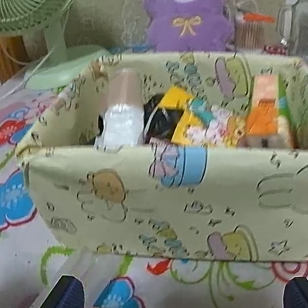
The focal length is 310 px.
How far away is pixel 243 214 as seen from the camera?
0.17 m

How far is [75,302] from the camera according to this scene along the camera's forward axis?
10.3 cm

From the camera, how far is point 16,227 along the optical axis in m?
0.26

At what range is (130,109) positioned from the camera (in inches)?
8.52

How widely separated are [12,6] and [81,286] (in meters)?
0.42

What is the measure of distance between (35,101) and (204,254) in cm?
38.2

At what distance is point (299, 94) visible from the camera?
9.17 inches

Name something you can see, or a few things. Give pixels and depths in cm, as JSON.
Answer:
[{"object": "white roll", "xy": [123, 121], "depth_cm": 21.3}, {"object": "orange pack", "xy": [263, 116], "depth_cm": 18.7}, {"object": "box", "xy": [190, 202], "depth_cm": 16.6}]

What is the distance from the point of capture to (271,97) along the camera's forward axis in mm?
197

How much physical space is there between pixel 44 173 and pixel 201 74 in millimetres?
171

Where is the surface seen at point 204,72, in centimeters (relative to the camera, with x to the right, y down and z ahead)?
(4.4, -7.4, 27.4)

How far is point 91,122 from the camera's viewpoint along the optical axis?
0.875ft

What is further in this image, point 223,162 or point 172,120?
point 172,120

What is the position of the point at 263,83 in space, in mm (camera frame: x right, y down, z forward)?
(78, -53, 212)

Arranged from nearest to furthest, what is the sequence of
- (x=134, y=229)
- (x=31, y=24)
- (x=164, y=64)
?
1. (x=134, y=229)
2. (x=164, y=64)
3. (x=31, y=24)

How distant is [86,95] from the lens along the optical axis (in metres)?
0.26

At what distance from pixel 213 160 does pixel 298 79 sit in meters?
0.15

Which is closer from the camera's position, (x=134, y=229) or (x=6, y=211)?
(x=134, y=229)
